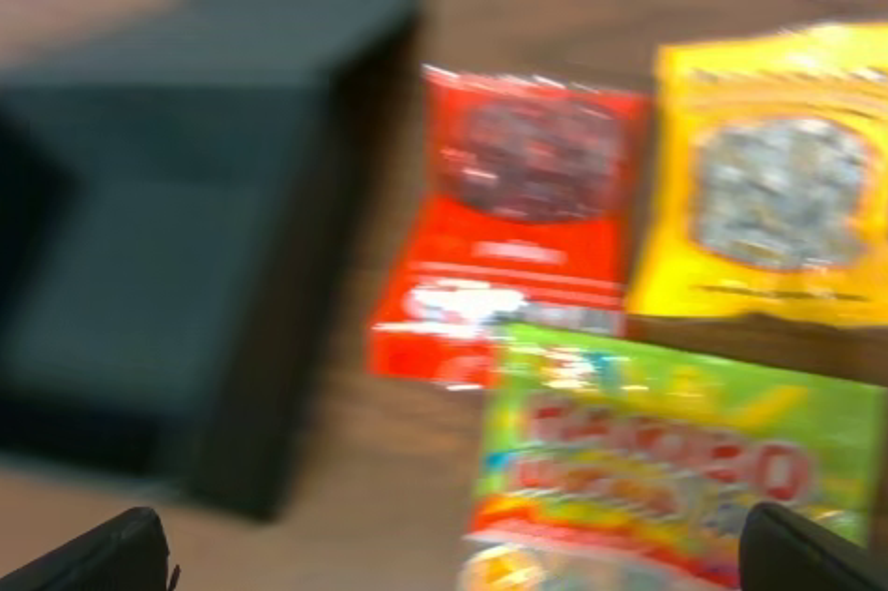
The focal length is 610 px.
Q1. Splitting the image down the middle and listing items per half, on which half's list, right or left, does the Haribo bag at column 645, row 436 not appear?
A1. Left.

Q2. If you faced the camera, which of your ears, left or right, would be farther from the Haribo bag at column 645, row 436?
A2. Right.

